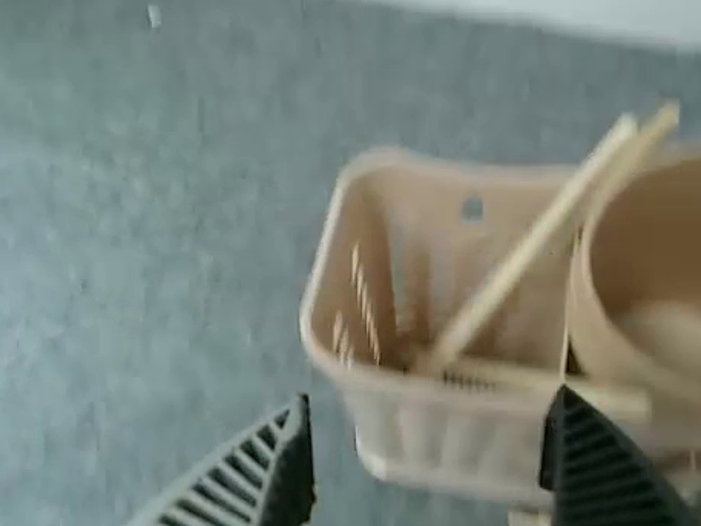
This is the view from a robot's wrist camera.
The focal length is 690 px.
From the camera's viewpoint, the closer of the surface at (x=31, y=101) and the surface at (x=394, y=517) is the surface at (x=394, y=517).
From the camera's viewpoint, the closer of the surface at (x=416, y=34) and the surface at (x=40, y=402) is the surface at (x=40, y=402).
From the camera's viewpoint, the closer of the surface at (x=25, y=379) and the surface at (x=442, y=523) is the surface at (x=442, y=523).
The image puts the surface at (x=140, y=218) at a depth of 429 millimeters.
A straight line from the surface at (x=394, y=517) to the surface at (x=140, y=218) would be 238 millimeters long.
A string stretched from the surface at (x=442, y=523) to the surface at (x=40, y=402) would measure 220 millimeters.
